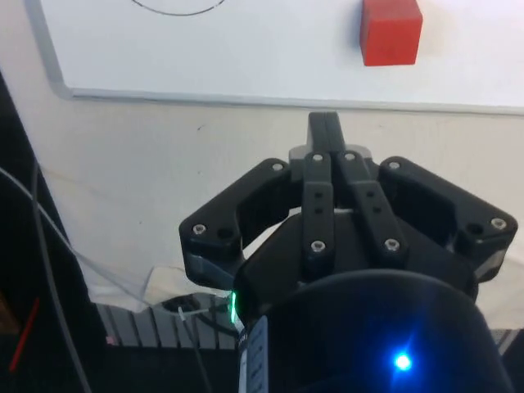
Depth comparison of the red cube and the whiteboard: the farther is the whiteboard.
